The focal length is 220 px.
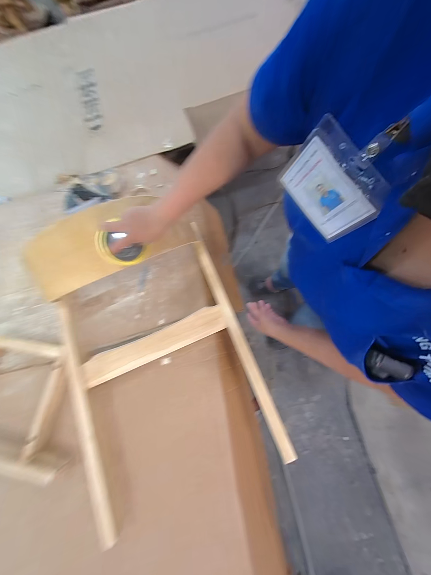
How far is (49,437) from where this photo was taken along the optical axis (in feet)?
2.107

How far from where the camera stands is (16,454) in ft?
1.995

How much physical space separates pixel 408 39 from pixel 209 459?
809mm

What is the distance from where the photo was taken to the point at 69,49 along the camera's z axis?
1.327m

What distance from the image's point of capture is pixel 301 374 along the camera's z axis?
1288mm

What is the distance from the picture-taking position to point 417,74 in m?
0.156

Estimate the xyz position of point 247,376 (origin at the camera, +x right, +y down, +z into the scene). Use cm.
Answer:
(9.1, 25.0, 62.3)

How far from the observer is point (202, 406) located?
0.658 meters

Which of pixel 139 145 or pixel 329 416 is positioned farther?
pixel 329 416

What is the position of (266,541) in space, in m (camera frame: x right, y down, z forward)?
(0.193, 0.955, 0.840)

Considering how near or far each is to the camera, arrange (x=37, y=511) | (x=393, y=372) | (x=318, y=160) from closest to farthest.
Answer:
(x=318, y=160) < (x=393, y=372) < (x=37, y=511)

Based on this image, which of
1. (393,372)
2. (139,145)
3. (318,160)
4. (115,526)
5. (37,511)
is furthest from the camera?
(139,145)

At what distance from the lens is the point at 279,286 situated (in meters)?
1.268

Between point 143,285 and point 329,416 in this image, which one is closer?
point 143,285

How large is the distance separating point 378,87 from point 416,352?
9.62 inches

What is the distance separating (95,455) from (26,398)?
0.290 metres

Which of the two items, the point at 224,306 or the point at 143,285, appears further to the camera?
the point at 143,285

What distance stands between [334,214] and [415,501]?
1.704 m

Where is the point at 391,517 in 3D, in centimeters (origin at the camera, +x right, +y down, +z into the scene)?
(87.8, 114.8, 111.1)

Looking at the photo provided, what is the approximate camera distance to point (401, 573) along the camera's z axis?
1.087 meters

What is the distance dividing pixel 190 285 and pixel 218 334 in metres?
0.184

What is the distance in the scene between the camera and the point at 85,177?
894mm

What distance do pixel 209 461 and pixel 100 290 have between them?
2.089 feet
